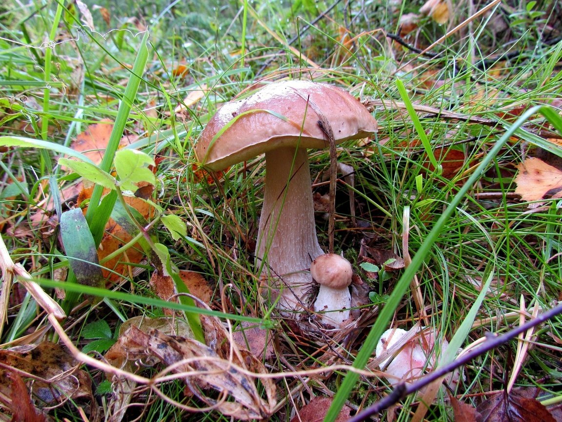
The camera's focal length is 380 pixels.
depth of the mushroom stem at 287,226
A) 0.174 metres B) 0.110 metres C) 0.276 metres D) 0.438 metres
C

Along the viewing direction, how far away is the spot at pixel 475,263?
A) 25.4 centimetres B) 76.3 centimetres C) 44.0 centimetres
A

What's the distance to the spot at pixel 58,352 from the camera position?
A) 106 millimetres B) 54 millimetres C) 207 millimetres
C

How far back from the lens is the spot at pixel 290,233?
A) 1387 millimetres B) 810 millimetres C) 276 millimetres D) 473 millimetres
C

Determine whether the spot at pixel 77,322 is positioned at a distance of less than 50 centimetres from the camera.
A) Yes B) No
A

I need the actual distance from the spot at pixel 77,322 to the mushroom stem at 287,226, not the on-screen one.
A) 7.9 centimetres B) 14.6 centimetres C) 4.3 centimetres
B

